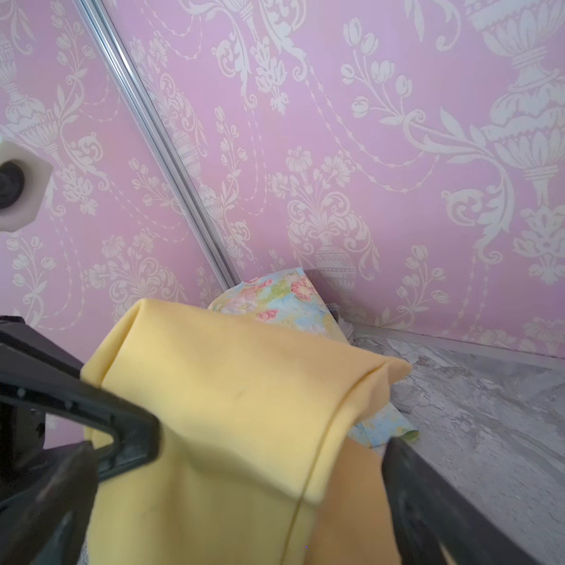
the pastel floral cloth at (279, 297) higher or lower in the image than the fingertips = higher
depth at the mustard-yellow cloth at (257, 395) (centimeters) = 10.0
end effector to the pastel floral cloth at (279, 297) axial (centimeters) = 38.4
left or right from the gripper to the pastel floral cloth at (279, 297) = right
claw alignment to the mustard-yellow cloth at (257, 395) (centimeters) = 0.8 right and 1.1 up
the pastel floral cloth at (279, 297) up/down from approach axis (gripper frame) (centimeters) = 17.5 down
